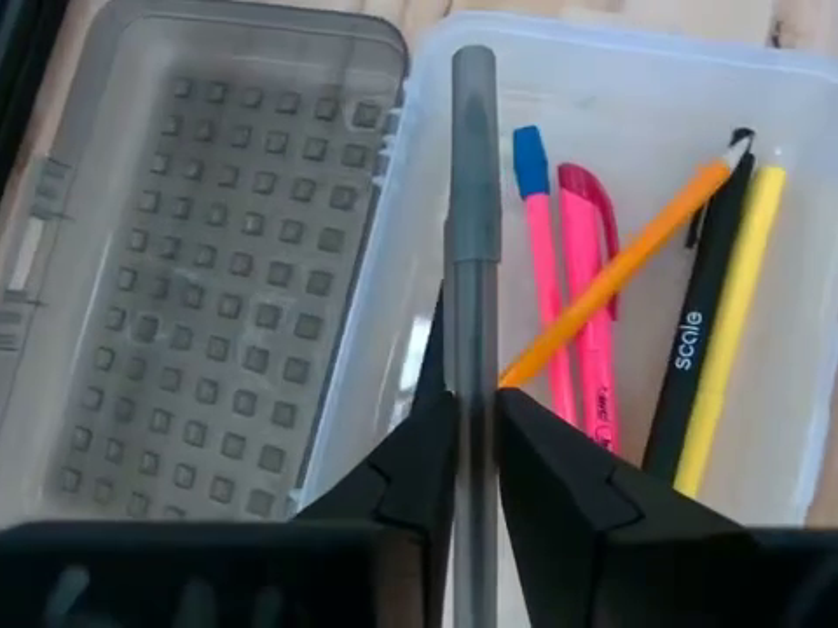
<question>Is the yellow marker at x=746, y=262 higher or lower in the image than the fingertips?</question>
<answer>Higher</answer>
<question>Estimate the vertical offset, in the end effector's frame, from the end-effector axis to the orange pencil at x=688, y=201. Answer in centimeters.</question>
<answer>Up by 3.1 centimeters</answer>
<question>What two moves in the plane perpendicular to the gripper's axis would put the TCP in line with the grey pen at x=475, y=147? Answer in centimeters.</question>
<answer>Left by 0.1 centimeters, then up by 5.0 centimeters</answer>
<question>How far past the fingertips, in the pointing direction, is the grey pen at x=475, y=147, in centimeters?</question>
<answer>1.3 centimeters</answer>
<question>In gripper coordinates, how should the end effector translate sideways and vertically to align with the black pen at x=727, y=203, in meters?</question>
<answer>Right by 0.084 meters, then up by 0.029 meters</answer>
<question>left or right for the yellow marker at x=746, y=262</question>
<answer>Right</answer>
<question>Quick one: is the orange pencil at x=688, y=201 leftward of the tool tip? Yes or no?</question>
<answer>No</answer>
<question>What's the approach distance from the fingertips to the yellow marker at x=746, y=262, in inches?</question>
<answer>2.9 inches</answer>
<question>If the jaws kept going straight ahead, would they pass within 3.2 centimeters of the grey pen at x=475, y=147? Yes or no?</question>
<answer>No</answer>
